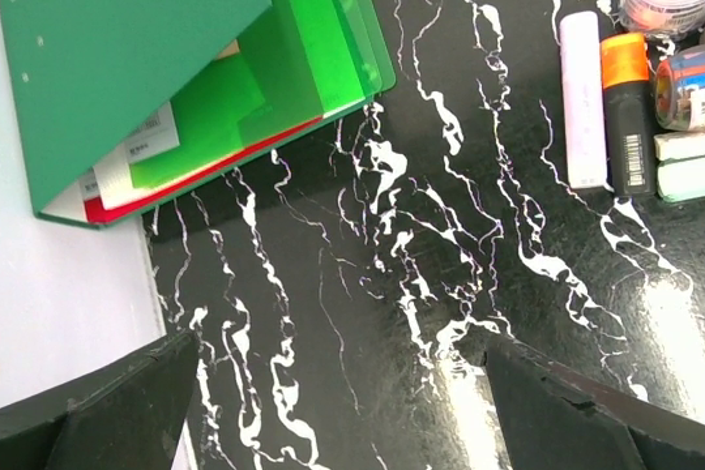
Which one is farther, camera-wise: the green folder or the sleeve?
sleeve
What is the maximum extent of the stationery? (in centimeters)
10.6
